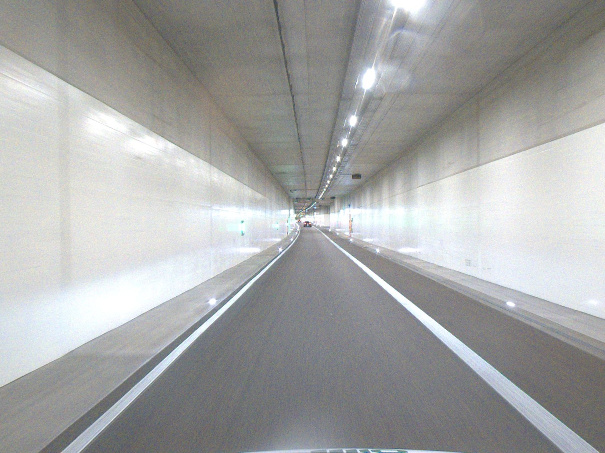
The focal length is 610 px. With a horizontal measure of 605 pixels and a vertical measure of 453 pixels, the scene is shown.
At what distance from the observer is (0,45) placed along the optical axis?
5.67 metres

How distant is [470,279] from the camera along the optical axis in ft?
56.3

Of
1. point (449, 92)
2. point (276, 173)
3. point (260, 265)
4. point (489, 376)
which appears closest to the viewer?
point (489, 376)

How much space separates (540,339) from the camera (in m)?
8.37

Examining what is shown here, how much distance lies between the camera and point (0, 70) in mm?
5656

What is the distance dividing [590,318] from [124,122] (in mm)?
7996

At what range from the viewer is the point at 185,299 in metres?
12.4

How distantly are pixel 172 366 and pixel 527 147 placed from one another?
31.4ft

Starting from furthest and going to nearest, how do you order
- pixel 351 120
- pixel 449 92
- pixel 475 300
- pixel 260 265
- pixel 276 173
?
pixel 276 173, pixel 260 265, pixel 351 120, pixel 449 92, pixel 475 300

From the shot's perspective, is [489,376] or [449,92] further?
[449,92]

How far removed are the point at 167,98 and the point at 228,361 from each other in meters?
6.65

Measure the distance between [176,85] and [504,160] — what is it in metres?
7.92

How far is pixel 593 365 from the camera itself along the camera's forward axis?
6.76 m

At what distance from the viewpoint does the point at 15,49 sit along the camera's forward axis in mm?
5921

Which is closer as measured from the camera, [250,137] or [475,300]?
[475,300]

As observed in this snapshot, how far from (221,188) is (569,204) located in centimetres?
1073

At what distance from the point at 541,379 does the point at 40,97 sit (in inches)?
231

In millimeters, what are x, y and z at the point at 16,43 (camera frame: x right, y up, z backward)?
(-2721, 1658, -5915)

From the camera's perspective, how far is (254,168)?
98.3 feet

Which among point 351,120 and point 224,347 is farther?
point 351,120

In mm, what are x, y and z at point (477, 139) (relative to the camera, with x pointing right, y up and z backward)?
(4975, 2374, -17187)

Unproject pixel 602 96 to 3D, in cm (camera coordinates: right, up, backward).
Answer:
(484, 200, -967)

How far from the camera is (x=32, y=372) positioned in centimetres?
623
